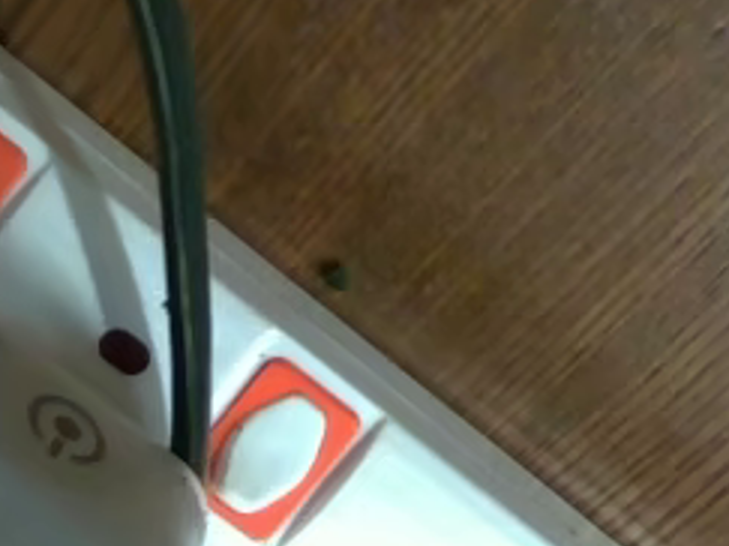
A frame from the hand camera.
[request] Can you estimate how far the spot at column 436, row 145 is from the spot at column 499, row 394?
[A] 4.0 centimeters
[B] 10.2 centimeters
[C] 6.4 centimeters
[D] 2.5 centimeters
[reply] A
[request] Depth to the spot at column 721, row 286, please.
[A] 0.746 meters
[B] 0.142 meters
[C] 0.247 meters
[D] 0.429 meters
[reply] B
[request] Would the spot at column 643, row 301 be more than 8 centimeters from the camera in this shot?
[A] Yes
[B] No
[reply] A
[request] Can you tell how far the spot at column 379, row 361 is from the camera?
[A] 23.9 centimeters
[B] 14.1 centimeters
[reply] B
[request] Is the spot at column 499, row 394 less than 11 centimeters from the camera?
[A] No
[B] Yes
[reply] A
